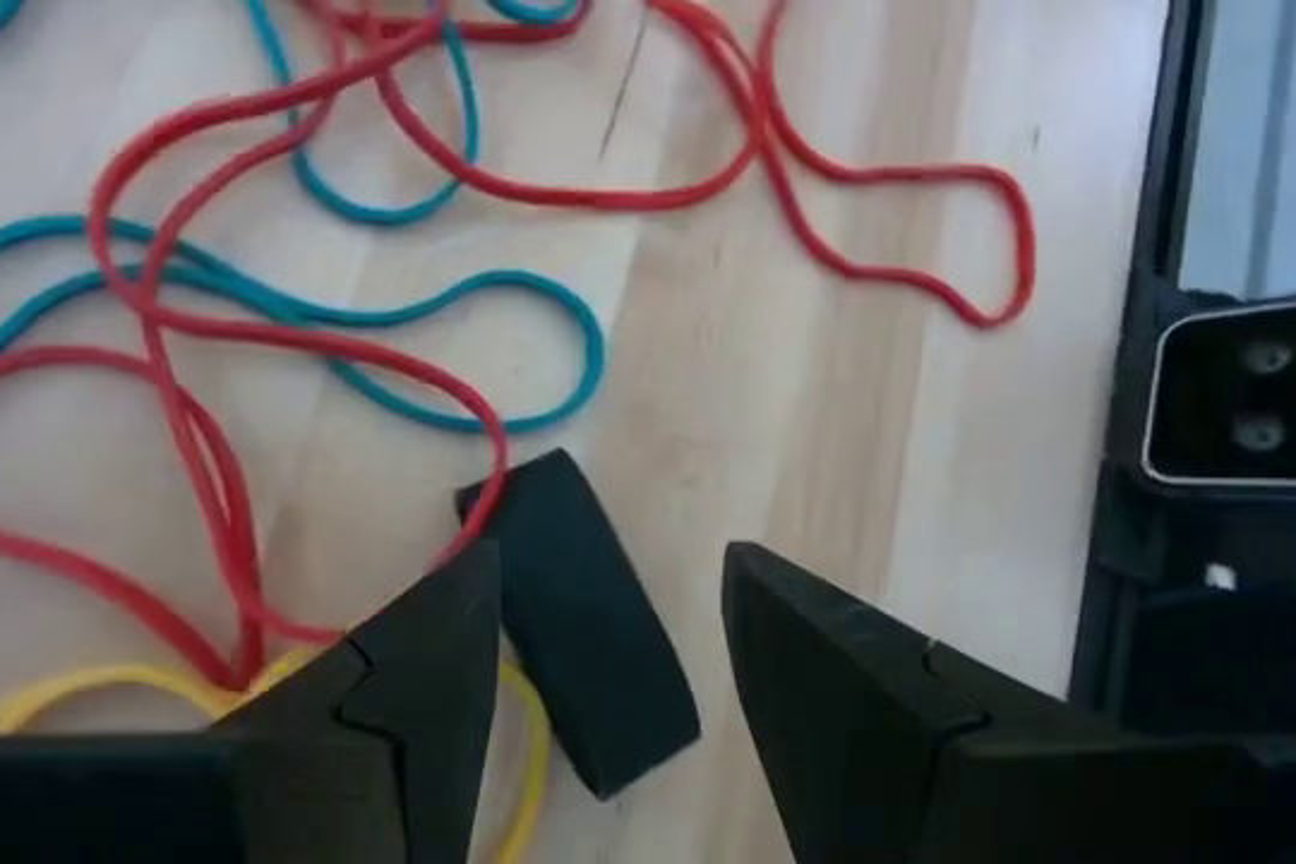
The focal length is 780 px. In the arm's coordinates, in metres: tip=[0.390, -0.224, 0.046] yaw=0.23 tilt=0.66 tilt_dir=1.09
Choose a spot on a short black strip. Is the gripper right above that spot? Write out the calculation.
Short black strip: at (574, 627)
Going straight down, the gripper lands at: (574, 571)
Offset right in the image ≈ 0.000 m
Offset up in the image ≈ -0.008 m
Image right, in the arm's axes = (cos(yaw), sin(yaw)) = (cos(0.23), sin(0.23)) = (0.974, 0.228)
Image up, in the arm's axes = (-sin(yaw), cos(yaw)) = (-0.228, 0.974)
Move = offset right × image right + offset up × image up = 0.000 × (0.974, 0.228) + (-0.008) × (-0.228, 0.974) = (0.002, -0.008) m
Goal = tip + move = (0.390, -0.224) + (0.002, -0.008) = (0.392, -0.232) m
Distance to move = √(0.002² + (-0.008)²) = 0.008 m
Lined up (within 0.02 m)? 0.008 < 0.02, so yes
